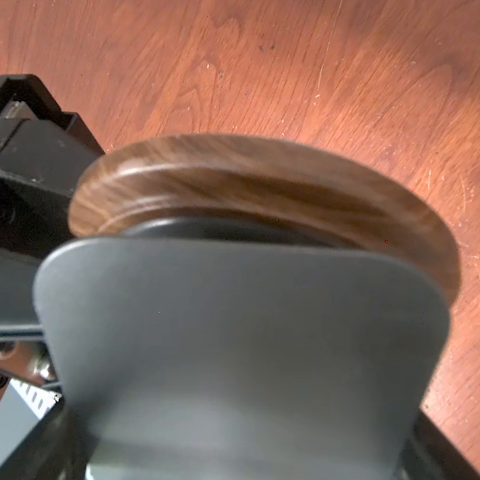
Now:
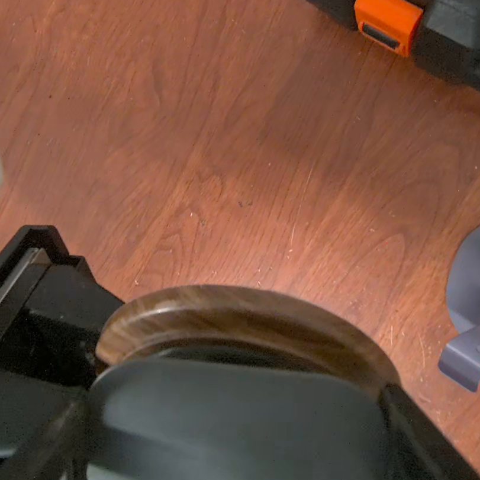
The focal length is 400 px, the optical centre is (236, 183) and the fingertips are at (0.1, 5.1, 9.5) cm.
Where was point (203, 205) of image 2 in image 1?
[220, 54]
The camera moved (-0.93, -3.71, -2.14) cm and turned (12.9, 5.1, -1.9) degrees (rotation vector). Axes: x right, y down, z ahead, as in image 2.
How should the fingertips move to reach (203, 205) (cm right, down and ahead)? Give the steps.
Same point in image 1: (220, 54)
Lens distortion: small, but non-square pixels can throw off triangulation
Depth ≈ 31.8 cm
Right of the camera ≈ -2.6 cm
Down from the camera ≈ 1.6 cm
Offset = (right, down, depth) - fingertips = (-2.6, 1.6, 31.8) - (0.1, 5.1, 9.5) = (-2.7, -3.5, 22.3) cm
If I closed now, would that point be between the fingertips? no
